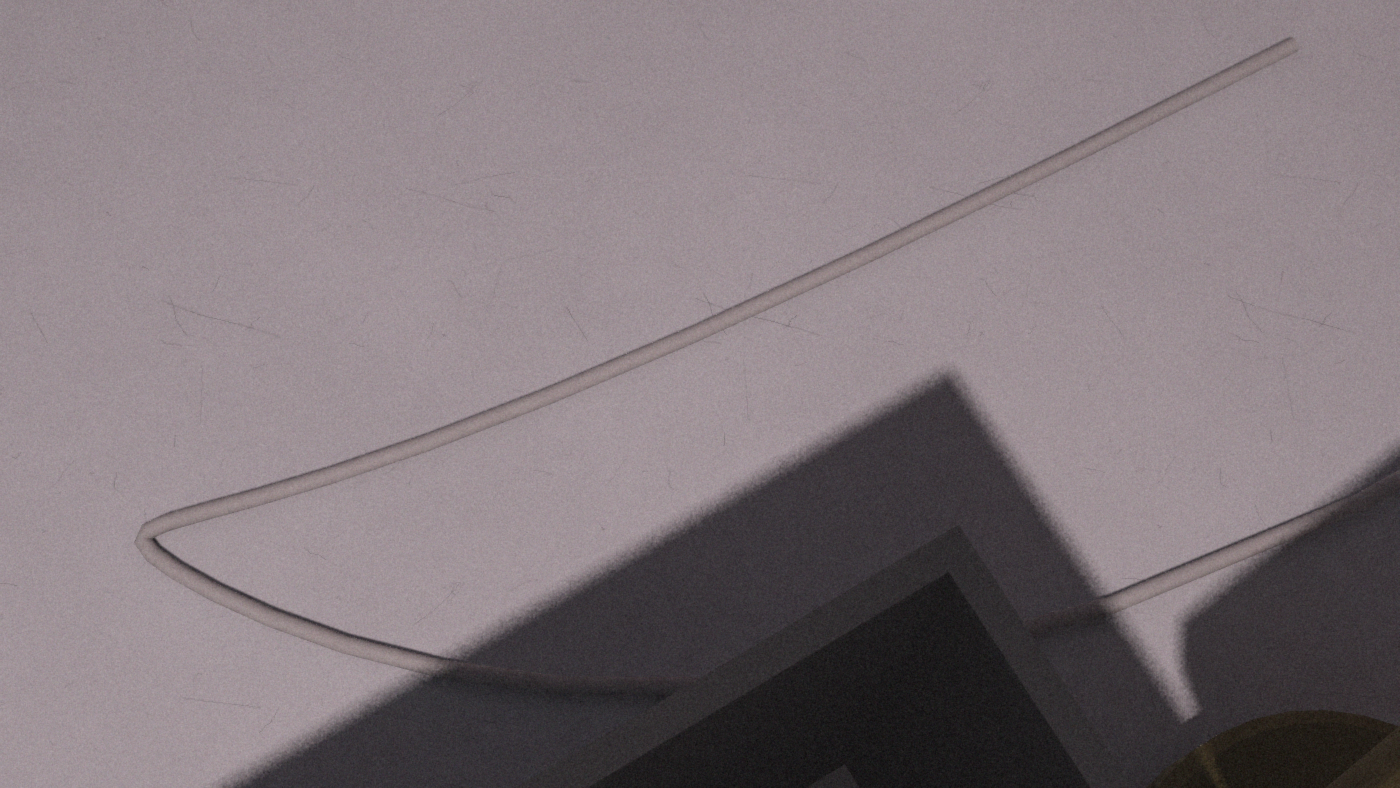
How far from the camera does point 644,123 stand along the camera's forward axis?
1.931 feet

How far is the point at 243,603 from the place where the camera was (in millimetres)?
532

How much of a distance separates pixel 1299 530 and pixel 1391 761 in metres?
0.22

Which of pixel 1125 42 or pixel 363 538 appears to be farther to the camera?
pixel 1125 42

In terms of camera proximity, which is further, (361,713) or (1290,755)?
(361,713)

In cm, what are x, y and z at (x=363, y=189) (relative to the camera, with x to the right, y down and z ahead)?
(-10.3, -6.3, 58.0)

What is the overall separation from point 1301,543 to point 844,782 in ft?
0.49

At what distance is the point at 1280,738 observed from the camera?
1.612 ft

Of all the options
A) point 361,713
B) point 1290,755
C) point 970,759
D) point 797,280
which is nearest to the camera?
point 970,759

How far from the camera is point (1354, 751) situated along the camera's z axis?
490 mm

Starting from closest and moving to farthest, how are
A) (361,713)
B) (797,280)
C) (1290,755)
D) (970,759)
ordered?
(970,759) → (1290,755) → (361,713) → (797,280)

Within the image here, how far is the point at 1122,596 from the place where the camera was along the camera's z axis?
1.753 ft

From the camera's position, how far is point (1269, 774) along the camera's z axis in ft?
1.60

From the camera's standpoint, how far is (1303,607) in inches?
21.21

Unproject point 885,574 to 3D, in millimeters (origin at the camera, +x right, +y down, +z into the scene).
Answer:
(31, 30, 315)

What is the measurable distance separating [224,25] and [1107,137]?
0.917ft

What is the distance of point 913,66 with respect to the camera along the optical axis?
0.60 meters

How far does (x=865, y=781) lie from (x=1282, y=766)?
108mm

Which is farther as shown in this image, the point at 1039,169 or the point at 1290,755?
the point at 1039,169

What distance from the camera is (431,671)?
52.6 centimetres

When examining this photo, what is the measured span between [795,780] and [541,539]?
0.11 metres

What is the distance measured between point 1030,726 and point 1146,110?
31.5cm

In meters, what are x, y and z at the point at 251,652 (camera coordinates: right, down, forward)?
(-0.126, 0.073, 0.532)
